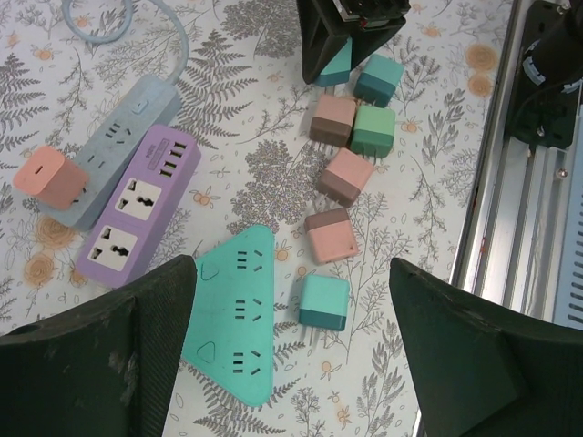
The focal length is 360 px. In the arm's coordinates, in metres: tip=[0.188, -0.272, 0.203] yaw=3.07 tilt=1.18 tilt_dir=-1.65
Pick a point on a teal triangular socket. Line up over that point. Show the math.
Teal triangular socket: at (230, 336)
Spot straight below the gripper: (289, 303)
Gap right in the picture ≈ -0.049 m
Gap up in the picture ≈ -0.030 m
Picture right, in the arm's axes = (cos(yaw), sin(yaw)) = (cos(3.07), sin(3.07)) = (-0.997, 0.072)
Picture up, in the arm's axes = (-sin(yaw), cos(yaw)) = (-0.072, -0.997)
Move = gap right × picture right + gap up × picture up = -0.049 × (-0.997, 0.072) + (-0.030) × (-0.072, -0.997) = (0.051, 0.026) m
Target = tip + move = (0.188, -0.272) + (0.051, 0.026) = (0.239, -0.246) m
Length of the move = √(0.051² + 0.026²) = 0.057 m
Lined up before moving (within 0.02 m)? 0.057 ≥ 0.02, so no
